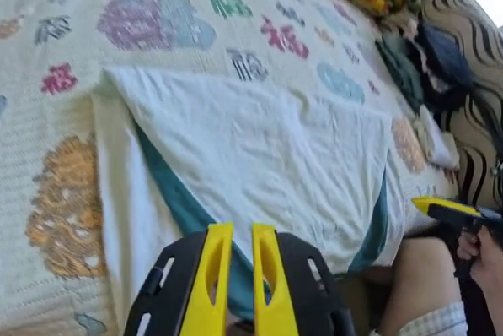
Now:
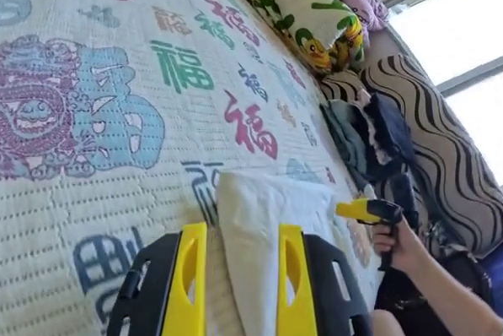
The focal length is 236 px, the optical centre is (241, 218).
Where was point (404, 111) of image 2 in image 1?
[463, 46]
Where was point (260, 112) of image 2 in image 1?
[294, 31]
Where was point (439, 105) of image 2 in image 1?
[496, 39]
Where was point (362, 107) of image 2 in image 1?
[413, 38]
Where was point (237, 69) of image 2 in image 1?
[274, 4]
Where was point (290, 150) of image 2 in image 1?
[323, 58]
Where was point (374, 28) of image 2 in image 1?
out of view
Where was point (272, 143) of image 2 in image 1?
[304, 50]
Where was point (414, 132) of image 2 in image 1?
[472, 65]
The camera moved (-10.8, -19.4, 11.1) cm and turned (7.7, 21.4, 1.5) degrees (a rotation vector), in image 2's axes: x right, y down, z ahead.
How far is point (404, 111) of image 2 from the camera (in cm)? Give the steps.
Match in image 1: (463, 46)
Lens distortion: too large to triangulate
Depth by eye ≈ 96.1 cm
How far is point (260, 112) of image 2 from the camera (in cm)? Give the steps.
Match in image 1: (294, 31)
Lens distortion: too large to triangulate
Depth by eye ≈ 43.7 cm
